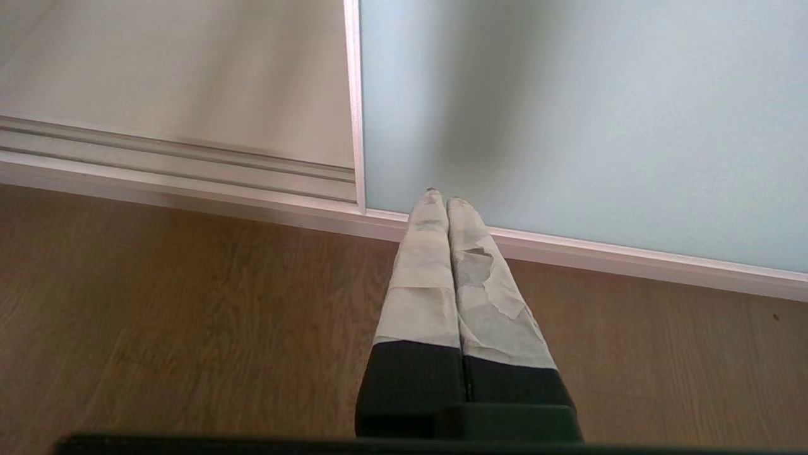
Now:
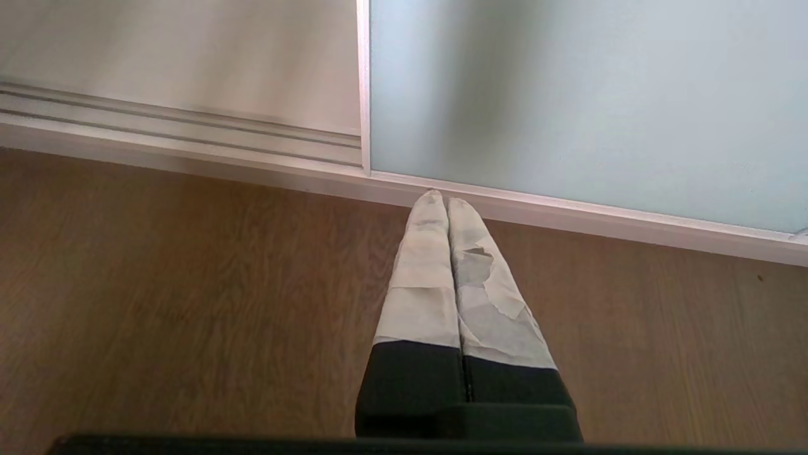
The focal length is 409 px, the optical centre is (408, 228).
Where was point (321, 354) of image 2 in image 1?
[314, 405]
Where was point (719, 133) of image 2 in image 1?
[738, 181]
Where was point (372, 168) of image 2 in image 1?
[368, 205]
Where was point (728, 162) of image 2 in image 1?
[746, 208]
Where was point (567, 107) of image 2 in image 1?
[576, 154]
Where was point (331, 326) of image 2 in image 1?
[324, 374]
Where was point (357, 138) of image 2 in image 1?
[351, 170]
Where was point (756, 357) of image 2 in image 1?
[773, 406]
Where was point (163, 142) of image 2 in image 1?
[148, 177]
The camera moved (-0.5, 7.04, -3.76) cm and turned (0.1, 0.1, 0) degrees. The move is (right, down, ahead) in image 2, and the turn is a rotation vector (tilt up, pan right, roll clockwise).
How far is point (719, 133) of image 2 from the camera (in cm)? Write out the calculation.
Same point in image 1: (738, 181)
Lens distortion: small
Corrected for the turn = (738, 181) rotated by (-0.1, -0.1, 0) degrees = (737, 182)
Disparity in y = 182 − 133 = 49 px
Pixels from centre = 182 − 228 = -46 px
Depth = (focal length × move down − pixels from centre × move ahead) ÷ disparity = (409 × 7.04 − (-46) × (-3.76)) ÷ 49 = (2879.36 − 172.96) ÷ 49 = 2706.4 ÷ 49 = 55.2 cm
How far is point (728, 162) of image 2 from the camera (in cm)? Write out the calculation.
Same point in image 1: (746, 208)
Lens distortion: small
Corrected for the turn = (746, 208) rotated by (-0.1, -0.1, 0) degrees = (745, 209)
Disparity in y = 209 − 162 = 47 px
Pixels from centre = 209 − 228 = -19 px
Depth = (focal length × move down − pixels from centre × move ahead) ÷ disparity = (409 × 7.04 − (-19) × (-3.76)) ÷ 47 = (2879.36 − 71.44) ÷ 47 = 2807.92 ÷ 47 = 59.7 cm
